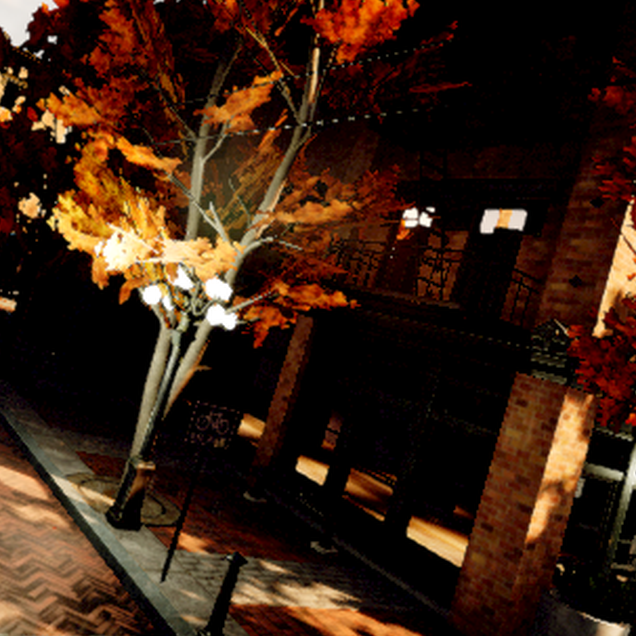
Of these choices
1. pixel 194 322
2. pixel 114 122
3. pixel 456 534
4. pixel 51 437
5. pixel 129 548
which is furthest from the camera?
pixel 456 534

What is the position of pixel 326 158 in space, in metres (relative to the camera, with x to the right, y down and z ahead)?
(0.08, -3.64, 14.94)

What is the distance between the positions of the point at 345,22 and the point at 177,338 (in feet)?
14.8

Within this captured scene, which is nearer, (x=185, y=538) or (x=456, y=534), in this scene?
(x=185, y=538)

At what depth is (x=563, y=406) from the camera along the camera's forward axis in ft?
30.8

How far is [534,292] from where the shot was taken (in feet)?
34.2

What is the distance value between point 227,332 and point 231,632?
31.8 feet

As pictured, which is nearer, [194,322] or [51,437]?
[194,322]

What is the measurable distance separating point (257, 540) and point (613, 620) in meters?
4.71

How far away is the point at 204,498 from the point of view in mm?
11475

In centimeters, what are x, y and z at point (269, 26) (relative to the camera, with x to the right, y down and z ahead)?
(-75, -428, 943)

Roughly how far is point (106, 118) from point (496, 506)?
25.5 feet

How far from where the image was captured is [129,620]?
6707 mm

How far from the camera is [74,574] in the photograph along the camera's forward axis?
721 centimetres

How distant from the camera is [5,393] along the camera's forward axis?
540 inches

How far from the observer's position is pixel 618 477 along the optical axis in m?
10.8

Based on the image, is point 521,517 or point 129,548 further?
point 521,517

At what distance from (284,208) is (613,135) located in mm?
5070

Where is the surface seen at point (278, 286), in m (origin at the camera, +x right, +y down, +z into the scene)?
(-0.54, -0.42, 8.11)

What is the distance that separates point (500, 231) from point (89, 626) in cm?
1318

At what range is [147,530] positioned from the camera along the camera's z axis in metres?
8.93

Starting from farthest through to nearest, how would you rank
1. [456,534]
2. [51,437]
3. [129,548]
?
[456,534], [51,437], [129,548]

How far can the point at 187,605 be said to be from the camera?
7190 mm
